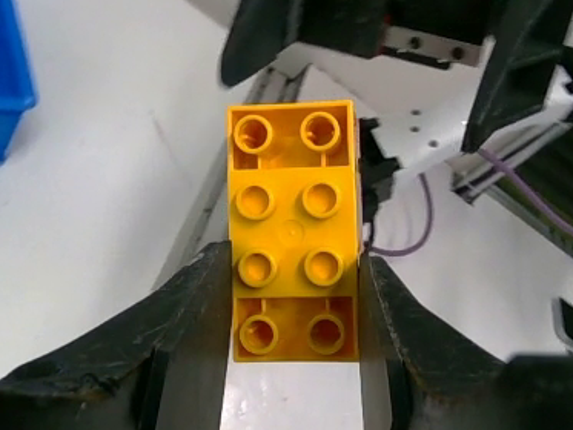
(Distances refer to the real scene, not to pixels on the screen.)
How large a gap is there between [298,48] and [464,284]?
39.7 centimetres

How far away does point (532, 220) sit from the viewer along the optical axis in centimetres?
100.9

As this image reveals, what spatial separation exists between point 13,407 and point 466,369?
0.053 m

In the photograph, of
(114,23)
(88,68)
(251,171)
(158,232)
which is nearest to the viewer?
(251,171)

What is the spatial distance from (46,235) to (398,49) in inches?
13.65

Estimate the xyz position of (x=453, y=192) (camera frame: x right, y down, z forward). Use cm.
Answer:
(25.4, -3.4, 90.2)

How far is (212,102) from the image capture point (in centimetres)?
70.3

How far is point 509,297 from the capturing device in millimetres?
838

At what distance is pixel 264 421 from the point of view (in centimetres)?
51.7

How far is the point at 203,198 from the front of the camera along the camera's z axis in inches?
24.36

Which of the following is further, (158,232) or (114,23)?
(114,23)

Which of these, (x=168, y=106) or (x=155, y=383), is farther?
(x=168, y=106)

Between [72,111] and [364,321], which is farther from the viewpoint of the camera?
[72,111]

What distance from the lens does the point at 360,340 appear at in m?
0.135

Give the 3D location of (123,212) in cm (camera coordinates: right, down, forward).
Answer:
(-14.6, -0.2, 55.4)

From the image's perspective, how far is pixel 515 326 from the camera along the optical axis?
0.808 metres

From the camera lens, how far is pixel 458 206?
2.915 ft

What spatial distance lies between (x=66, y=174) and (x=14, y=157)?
0.144 feet

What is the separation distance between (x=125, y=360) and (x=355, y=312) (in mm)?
74

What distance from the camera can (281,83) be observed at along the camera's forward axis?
2.737ft

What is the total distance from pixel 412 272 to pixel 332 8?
521 mm

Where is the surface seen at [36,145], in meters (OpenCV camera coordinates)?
(-0.219, -0.062, 0.539)

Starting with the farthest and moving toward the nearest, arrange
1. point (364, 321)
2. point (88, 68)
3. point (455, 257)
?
point (455, 257) > point (88, 68) > point (364, 321)
